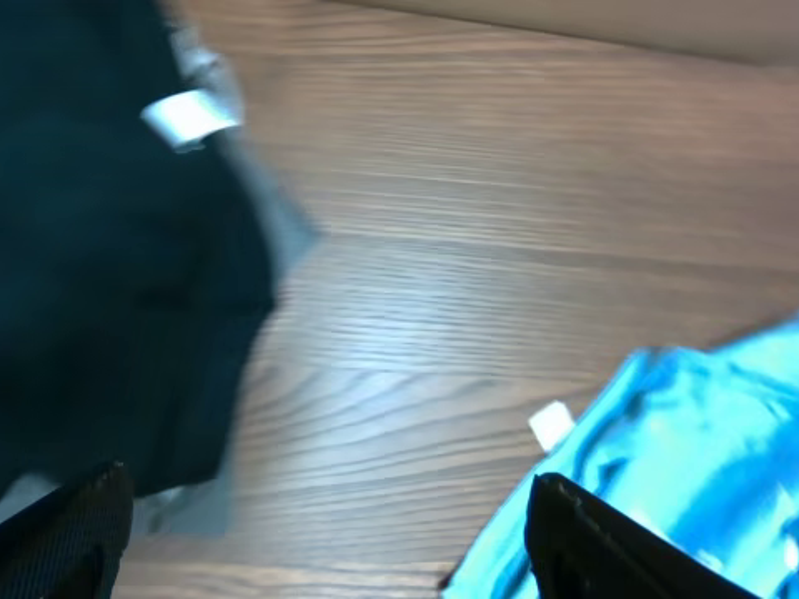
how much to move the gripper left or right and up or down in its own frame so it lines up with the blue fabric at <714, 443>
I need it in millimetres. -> 259 to the right / 174 down
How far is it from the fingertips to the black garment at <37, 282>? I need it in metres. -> 0.176
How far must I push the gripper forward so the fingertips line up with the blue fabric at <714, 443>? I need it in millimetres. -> 212
